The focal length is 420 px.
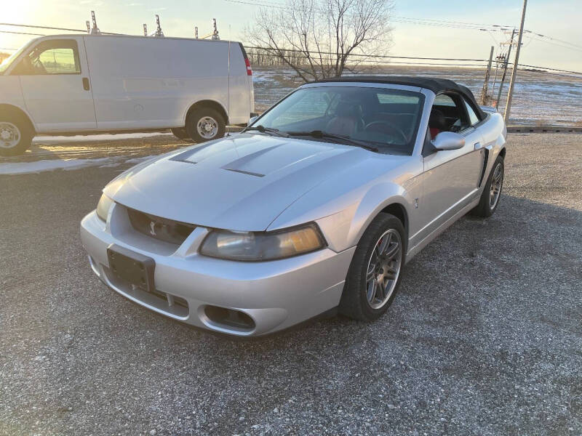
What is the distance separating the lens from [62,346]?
238 cm

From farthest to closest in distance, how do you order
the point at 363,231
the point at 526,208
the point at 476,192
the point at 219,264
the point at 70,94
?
the point at 70,94 → the point at 526,208 → the point at 476,192 → the point at 363,231 → the point at 219,264

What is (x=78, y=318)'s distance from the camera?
8.71 feet

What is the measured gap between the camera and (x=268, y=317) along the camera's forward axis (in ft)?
6.55

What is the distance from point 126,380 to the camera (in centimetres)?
213

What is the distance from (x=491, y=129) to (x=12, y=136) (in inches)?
305

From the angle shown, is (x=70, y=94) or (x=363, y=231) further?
(x=70, y=94)

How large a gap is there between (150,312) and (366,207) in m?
1.32

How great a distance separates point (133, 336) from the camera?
2486 mm

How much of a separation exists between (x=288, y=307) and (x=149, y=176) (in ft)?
4.06

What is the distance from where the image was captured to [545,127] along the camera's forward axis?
15883 millimetres

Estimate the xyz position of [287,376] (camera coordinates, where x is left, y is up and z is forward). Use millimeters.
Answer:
(17, -836, 2189)

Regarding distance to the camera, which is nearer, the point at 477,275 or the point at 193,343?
the point at 193,343

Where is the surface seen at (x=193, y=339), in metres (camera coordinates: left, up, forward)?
(0.57, -0.72, 2.46)

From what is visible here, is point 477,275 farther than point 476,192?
No

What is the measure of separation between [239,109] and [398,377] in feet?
25.4

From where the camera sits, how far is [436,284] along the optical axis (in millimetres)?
3227

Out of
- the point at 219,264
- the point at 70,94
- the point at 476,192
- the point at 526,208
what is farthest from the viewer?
the point at 70,94

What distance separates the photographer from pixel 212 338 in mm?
2482

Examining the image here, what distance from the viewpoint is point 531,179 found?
21.9ft

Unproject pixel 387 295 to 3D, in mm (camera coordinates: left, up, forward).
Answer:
(-641, -516, 2771)

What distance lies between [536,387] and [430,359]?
1.72 ft

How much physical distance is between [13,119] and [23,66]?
0.94 m
